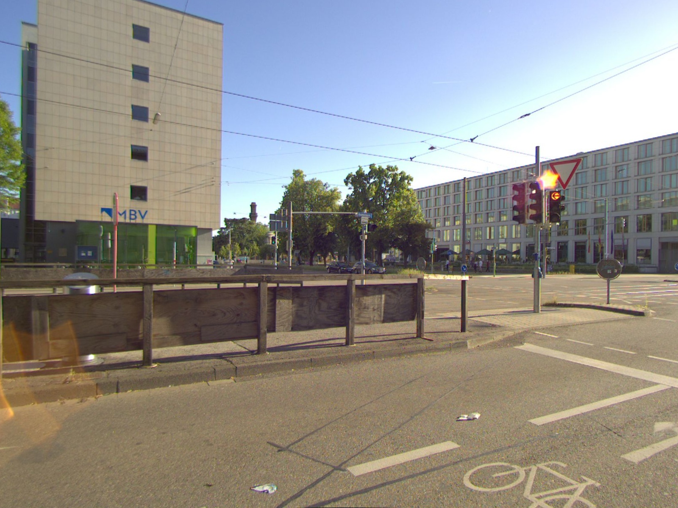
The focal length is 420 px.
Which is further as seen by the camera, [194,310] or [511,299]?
[511,299]

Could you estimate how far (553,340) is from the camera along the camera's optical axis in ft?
24.6

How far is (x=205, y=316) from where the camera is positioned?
5452 mm

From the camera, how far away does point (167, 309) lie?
523 cm

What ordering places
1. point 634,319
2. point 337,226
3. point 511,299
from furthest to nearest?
point 337,226, point 511,299, point 634,319

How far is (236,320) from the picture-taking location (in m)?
5.60

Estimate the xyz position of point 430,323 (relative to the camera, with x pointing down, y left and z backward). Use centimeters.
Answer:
(140, -191, -865)

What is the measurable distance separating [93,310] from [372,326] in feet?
15.9

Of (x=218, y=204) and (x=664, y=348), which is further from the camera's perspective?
(x=218, y=204)

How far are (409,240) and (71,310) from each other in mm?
57070

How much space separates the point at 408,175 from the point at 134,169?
141ft

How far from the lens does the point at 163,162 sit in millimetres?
37082

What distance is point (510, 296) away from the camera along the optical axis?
53.0ft

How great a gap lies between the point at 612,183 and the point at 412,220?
46668 millimetres

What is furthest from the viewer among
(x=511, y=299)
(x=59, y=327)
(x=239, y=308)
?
(x=511, y=299)

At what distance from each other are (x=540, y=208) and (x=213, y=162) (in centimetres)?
3341

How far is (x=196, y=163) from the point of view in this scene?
38.4 metres

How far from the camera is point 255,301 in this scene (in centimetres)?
574

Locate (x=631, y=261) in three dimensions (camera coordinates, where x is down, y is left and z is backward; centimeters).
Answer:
(119, -4879, -6849)

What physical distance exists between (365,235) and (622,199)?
49.0 meters

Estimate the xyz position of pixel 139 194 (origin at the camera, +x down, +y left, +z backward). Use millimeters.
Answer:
(-5507, 19036, -40307)

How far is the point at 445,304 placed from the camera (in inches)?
521
